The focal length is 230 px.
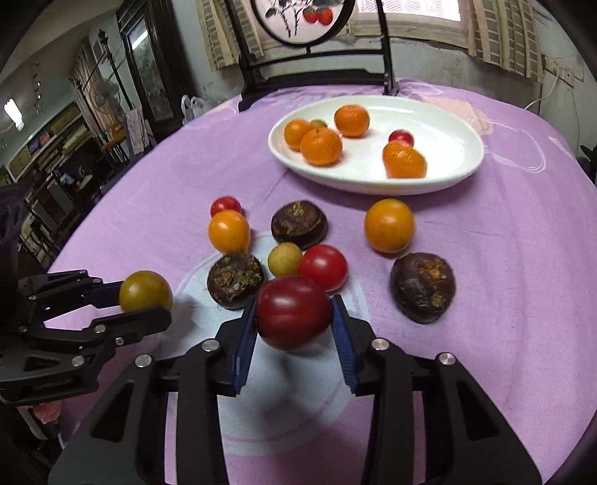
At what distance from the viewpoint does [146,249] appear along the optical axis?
0.722 feet

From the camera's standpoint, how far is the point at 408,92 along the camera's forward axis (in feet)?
1.203

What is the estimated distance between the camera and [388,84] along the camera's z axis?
12.64 inches

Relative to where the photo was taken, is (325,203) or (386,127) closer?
(325,203)

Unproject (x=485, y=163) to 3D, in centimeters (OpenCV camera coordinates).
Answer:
(22.2, -9.3, 18.7)

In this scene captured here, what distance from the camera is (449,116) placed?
0.227 metres

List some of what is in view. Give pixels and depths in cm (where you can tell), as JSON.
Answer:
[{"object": "white oval dish", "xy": [462, 164]}, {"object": "round dark-red tomato", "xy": [294, 312], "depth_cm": 10.0}]

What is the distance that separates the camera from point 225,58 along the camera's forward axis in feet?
2.634

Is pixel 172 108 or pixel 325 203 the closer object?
pixel 325 203

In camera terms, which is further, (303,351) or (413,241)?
(413,241)

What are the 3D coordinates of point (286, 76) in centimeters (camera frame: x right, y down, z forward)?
(-2.4, -40.0, 44.3)

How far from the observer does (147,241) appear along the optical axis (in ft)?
0.752

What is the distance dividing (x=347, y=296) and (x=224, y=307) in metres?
0.085

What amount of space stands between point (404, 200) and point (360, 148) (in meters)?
0.095

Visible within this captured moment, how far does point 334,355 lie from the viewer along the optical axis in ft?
0.398

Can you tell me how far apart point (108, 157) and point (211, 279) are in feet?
13.142

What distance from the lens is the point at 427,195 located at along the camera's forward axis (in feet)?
0.598

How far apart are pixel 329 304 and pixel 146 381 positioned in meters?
0.087
